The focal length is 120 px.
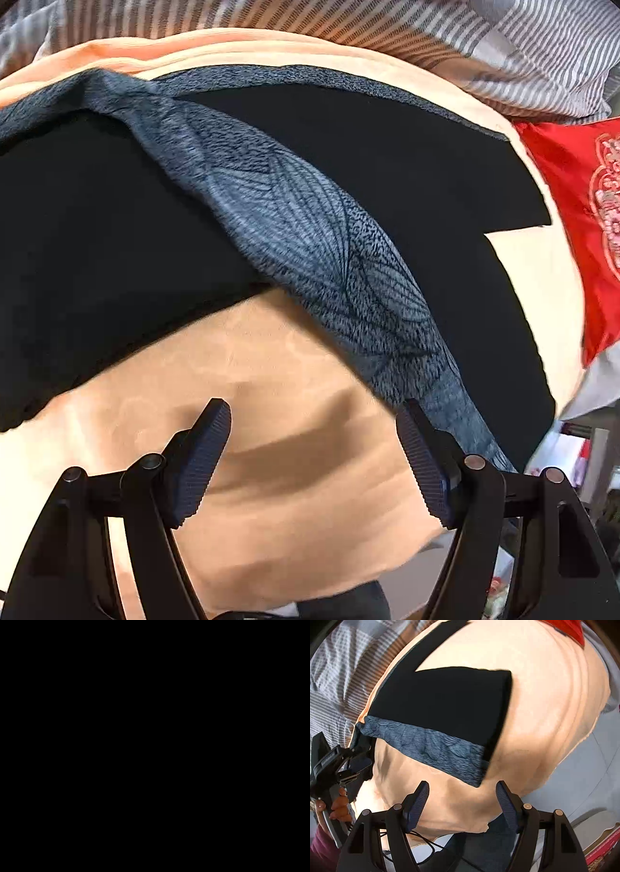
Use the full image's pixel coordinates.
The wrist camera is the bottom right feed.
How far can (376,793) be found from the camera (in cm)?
26.4

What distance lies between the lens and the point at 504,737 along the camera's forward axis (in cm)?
14.0

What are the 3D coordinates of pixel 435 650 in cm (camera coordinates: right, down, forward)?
(-6.3, -23.5, 20.2)

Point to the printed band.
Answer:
(434, 752)

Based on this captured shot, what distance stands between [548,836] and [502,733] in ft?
0.399

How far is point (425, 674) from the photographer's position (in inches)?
7.72

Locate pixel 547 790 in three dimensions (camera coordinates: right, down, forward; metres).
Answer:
(0.534, 0.250, 0.585)

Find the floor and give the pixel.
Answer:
[581,785]

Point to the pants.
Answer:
[442, 705]

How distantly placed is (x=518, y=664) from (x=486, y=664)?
0.164 ft

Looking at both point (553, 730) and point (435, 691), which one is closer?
point (553, 730)

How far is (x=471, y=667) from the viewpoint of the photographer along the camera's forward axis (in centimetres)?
15.8

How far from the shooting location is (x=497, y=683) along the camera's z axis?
139 mm

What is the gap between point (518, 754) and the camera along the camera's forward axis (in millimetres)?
134

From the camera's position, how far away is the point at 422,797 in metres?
0.093

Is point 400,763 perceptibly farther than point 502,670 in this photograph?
Yes

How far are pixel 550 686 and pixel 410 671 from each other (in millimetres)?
293

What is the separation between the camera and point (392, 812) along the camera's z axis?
66 mm

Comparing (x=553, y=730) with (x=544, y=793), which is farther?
(x=544, y=793)

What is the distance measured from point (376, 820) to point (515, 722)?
0.171 m
